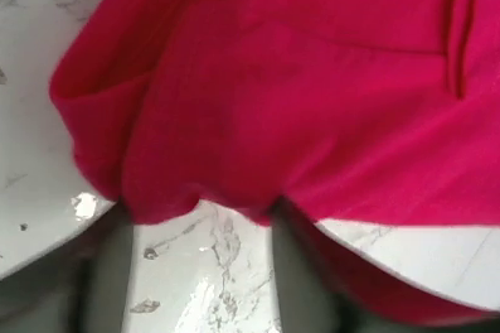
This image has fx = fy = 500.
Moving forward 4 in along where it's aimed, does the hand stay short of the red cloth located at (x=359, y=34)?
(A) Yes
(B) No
B
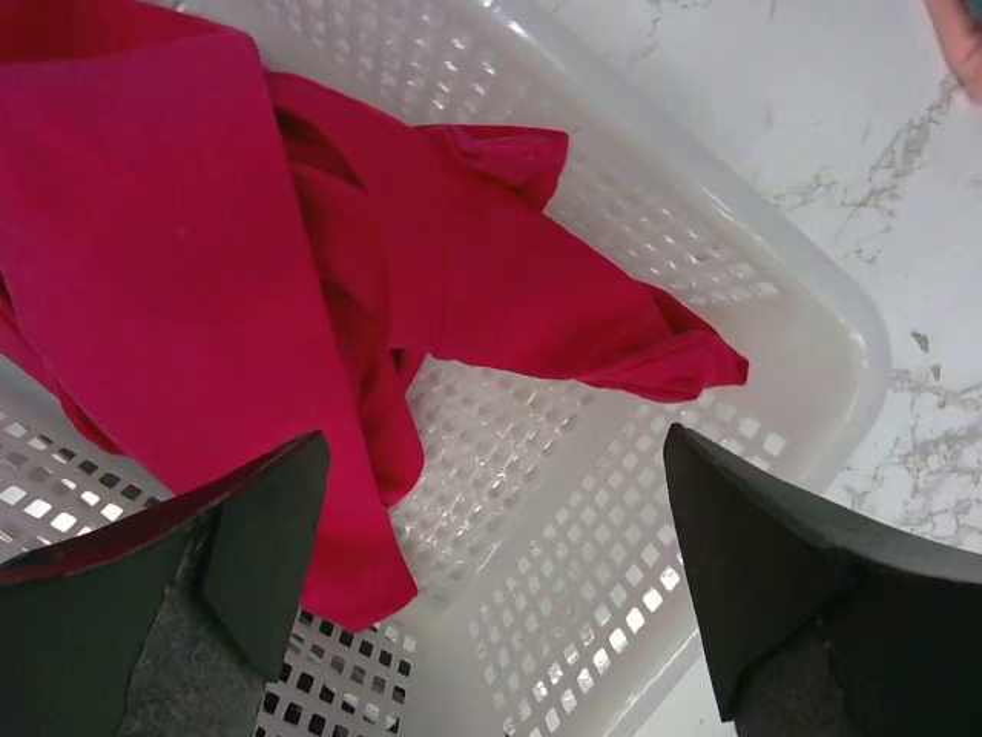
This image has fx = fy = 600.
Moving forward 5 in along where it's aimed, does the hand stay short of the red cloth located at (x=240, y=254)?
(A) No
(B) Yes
A
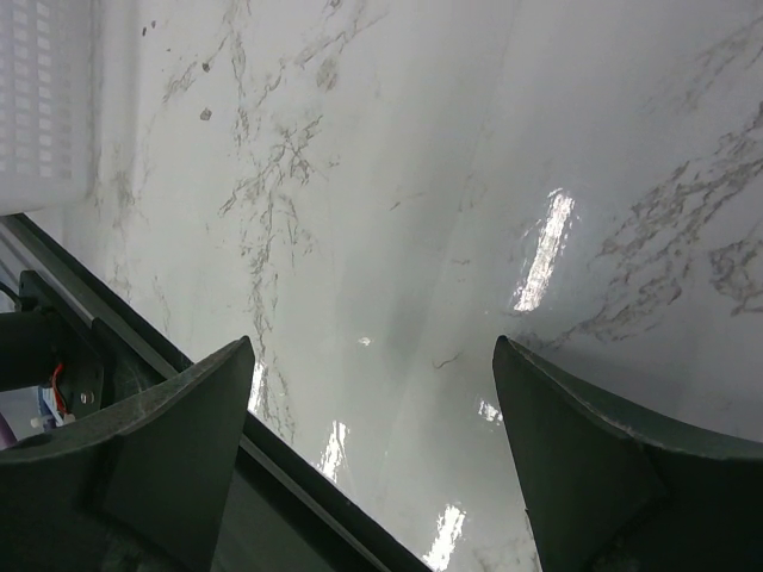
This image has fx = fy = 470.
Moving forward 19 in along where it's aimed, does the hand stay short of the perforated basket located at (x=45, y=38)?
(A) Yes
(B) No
B
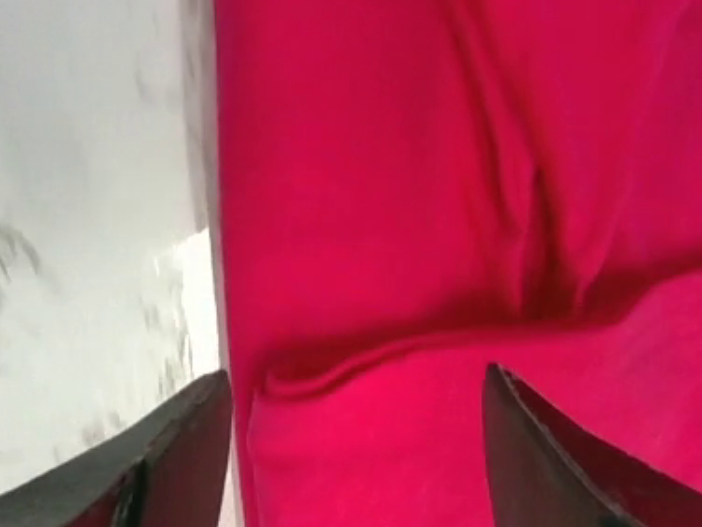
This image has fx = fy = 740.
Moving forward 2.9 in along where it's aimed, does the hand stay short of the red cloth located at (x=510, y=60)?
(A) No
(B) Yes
B
